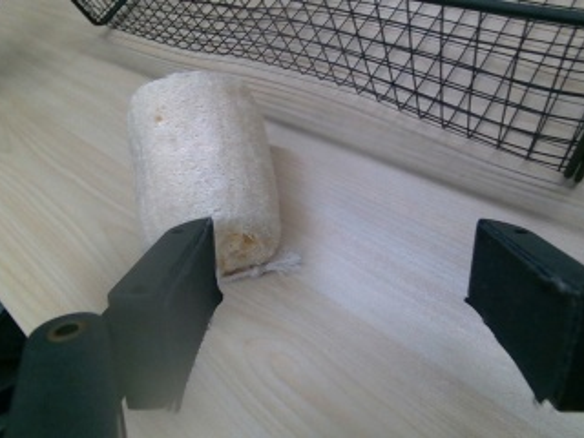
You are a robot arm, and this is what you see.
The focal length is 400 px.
loofah roll (x, y) = <199, 172>
